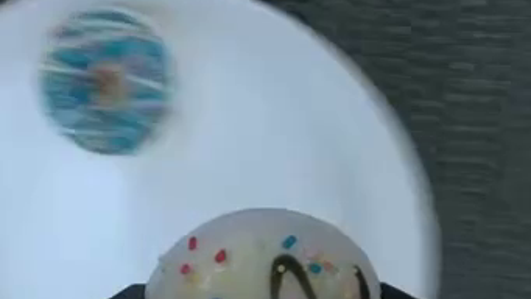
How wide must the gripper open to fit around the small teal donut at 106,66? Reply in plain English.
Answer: Somewhere near 4.1 cm.
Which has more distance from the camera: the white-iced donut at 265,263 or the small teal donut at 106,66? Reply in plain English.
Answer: The small teal donut is the more distant one.
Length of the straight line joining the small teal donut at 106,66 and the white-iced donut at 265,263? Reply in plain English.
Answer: About 9.8 cm.
